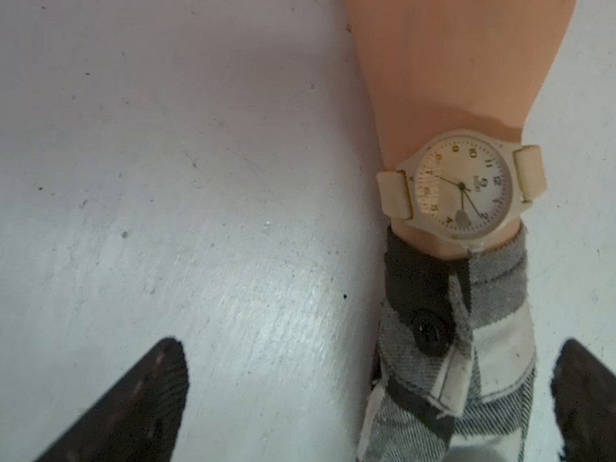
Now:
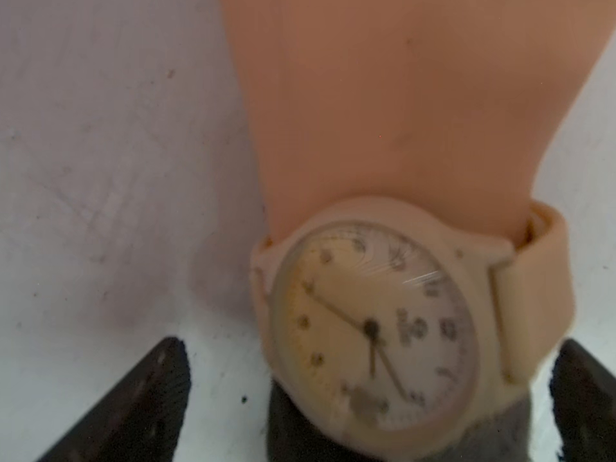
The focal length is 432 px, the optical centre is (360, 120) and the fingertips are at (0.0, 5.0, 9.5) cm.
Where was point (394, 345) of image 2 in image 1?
[473, 191]
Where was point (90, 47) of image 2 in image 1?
[269, 71]
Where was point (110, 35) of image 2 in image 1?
[280, 64]
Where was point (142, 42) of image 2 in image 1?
[297, 68]
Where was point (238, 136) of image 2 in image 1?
[348, 124]
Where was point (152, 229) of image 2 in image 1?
[296, 181]
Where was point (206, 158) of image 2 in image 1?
[329, 137]
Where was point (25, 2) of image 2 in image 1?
[235, 45]
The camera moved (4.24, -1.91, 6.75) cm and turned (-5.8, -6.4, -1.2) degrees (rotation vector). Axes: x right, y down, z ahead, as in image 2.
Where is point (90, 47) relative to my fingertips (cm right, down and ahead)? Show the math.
In image 1: (269, 71)
Lens distortion: small
Without the rotation = (269, 71) rotated by (5.8, 6.4, 1.2) degrees = (319, 26)
Parallax in x = 319 - 90 = 229 px
Pixels from centre = 319 - 360 = -41 px
Depth = (focal length × move right - pixels from centre × move ahead) / parallax = (432 × 4.24 - (-41) × 6.75) / 229 = (1831.68 - (-276.75)) / 229 = 2108.43 / 229 = 9.2 cm
Right of the camera ≈ -5.8 cm
Down from the camera ≈ -1.4 cm
Offset = (right, down, depth) - fingertips = (-5.8, -1.4, 9.2) - (0.0, 5.0, 9.5) = (-5.8, -6.4, -0.3) cm
Between the fingers? no
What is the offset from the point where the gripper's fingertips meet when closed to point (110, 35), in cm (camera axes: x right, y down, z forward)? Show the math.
In image 1: (280, 64)
Lens distortion: small
Without the rotation = (280, 64) rotated by (5.8, 6.4, 1.2) degrees = (330, 19)
Parallax in x = 330 - 110 = 220 px
Pixels from centre = 330 - 360 = -30 px
Depth = (focal length × move right - pixels from centre × move ahead) / parallax = (432 × 4.24 - (-30) × 6.75) / 220 = (1831.68 - (-202.5)) / 220 = 2034.18 / 220 = 9.2 cm
Right of the camera = (x - centre x) × depth / focal length = (110 - 360) × 9.2 / 432 = -5.3 cm
Down from the camera = (y - centre y) × depth / focal length = (35 - 120) × 9.2 / 432 = -1.8 cm
Offset = (right, down, depth) - fingertips = (-5.3, -1.8, 9.2) - (0.0, 5.0, 9.5) = (-5.3, -6.8, -0.3) cm
Between the fingers? no
